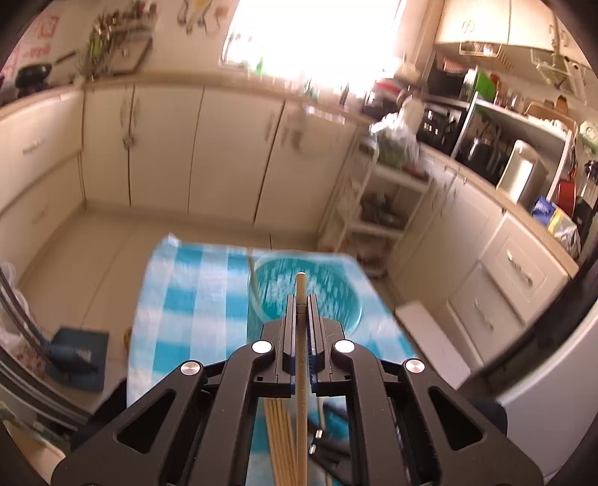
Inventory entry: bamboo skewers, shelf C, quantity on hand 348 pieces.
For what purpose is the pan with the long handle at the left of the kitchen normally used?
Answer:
It is normally used for cooking food on a stove.
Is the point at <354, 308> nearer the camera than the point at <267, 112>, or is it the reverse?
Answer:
The point at <354, 308>.
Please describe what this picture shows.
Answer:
The picture shows a kitchen with pale cabinets and cluttered counters, seen from behind a black gripper, with a teal basket on a blue and white checked cloth in front of it.
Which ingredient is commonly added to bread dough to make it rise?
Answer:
Yeast
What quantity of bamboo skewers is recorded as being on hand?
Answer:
348 pieces
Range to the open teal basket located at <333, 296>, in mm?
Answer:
286 mm.
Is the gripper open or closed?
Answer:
The gripper is closed around a thin wooden stick.
